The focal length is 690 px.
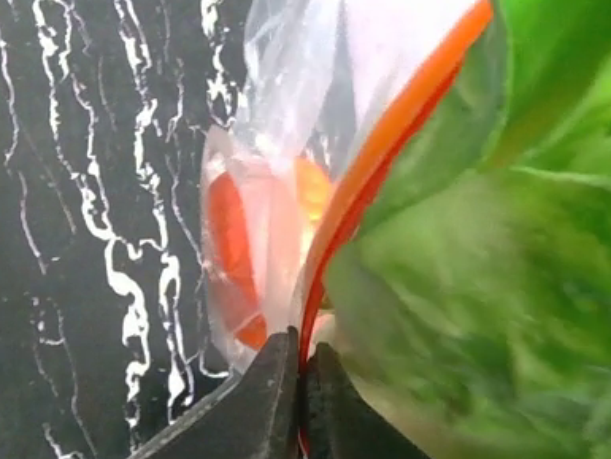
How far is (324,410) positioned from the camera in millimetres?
100

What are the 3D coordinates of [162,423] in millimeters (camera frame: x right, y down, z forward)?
(-93, 127, 444)

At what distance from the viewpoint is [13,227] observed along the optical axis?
0.341 metres

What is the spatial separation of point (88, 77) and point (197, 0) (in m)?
0.125

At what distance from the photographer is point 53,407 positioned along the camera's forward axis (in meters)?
0.362

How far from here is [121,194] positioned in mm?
410

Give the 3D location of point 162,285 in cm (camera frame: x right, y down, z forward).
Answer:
(-9.2, 3.6, 44.4)

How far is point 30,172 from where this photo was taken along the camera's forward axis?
351 mm

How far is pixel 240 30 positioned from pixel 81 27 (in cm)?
16.5

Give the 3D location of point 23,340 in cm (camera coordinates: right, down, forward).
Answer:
(-14.3, 5.7, 34.5)

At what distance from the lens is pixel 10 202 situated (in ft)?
1.116

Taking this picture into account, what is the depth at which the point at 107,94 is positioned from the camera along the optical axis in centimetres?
40.0

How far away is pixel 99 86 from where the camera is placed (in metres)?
0.395

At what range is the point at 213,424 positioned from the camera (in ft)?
0.303

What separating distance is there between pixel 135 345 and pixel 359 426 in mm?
350

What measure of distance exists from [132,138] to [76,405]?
0.525ft
